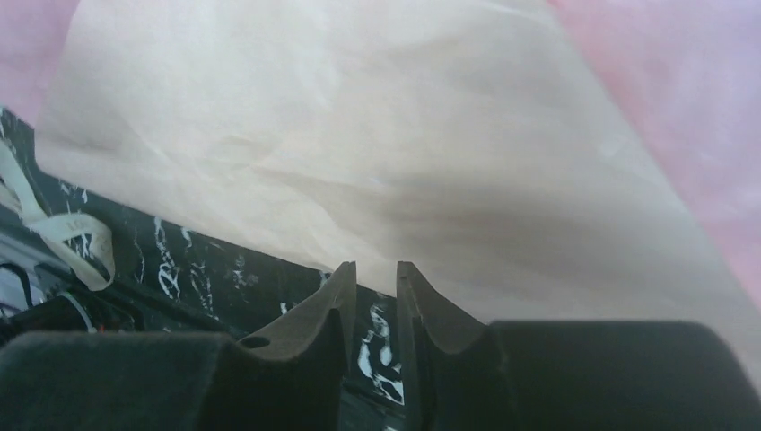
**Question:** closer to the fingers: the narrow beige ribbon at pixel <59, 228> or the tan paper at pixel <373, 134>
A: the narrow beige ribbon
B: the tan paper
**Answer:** B

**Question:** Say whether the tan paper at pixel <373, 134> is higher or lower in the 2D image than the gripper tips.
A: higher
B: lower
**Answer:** A

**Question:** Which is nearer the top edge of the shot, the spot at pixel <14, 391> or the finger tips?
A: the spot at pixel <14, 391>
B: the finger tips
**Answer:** B

